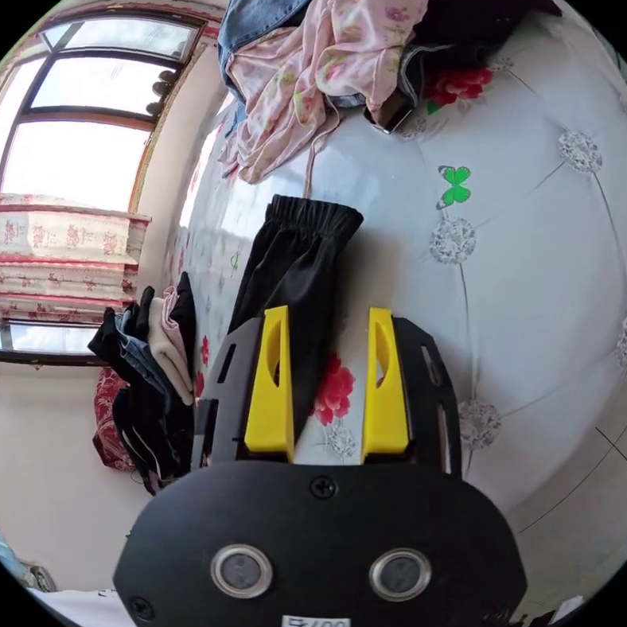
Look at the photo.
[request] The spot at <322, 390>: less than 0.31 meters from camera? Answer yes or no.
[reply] Yes
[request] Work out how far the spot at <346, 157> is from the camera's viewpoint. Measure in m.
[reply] The z-distance from the camera to the spot at <346, 157> is 0.209 meters.
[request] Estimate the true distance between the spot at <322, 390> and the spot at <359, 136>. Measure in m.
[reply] Straight-line distance, the spot at <322, 390> to the spot at <359, 136>: 0.274 meters.
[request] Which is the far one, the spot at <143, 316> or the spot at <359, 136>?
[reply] Between the spot at <359, 136> and the spot at <143, 316>, the one that lies farther from the camera is the spot at <143, 316>.
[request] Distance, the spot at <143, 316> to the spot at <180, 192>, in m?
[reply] Straight-line distance, the spot at <143, 316> to the spot at <180, 192>: 1.323 meters.
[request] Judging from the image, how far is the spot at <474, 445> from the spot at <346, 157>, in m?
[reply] The actual distance between the spot at <474, 445> and the spot at <346, 157> is close to 0.284 meters.
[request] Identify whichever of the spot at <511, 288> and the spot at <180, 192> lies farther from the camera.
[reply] Measured from the camera, the farther of the spot at <511, 288> and the spot at <180, 192> is the spot at <180, 192>.
